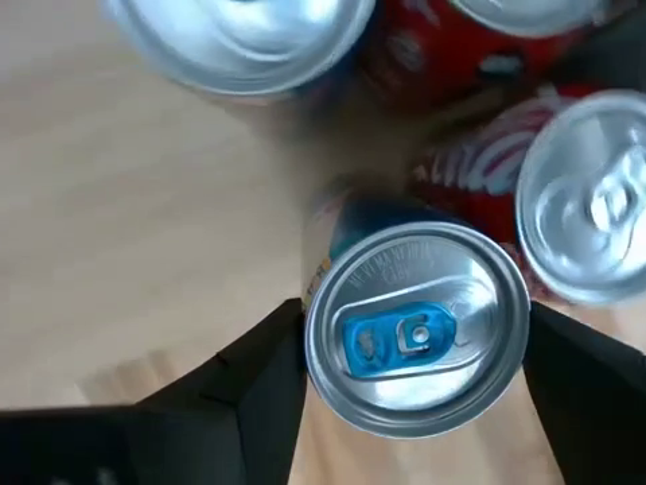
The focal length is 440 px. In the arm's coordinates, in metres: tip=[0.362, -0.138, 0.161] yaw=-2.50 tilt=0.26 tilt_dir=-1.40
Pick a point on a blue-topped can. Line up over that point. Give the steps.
Blue-topped can: pixel (415, 330)
Where the gripper would land: (425, 316)
Gap right in the picture ≈ -0.006 m
Gap up in the picture ≈ 0.001 m
Picture right, in the arm's axes = (cos(yaw), sin(yaw)) = (cos(-2.50), sin(-2.50)) = (-0.801, -0.598)
Picture up, in the arm's axes = (-sin(yaw), cos(yaw)) = (0.598, -0.801)
Move = gap right × picture right + gap up × picture up = -0.006 × (-0.801, -0.598) + 0.001 × (0.598, -0.801) = (0.005, 0.003) m
Goal = tip + move = (0.362, -0.138) + (0.005, 0.003) = (0.367, -0.135) m
Distance to move = √(0.005² + 0.003²) = 0.006 m
Lined up before the move (within 0.02 m)? 0.006 < 0.02, so yes
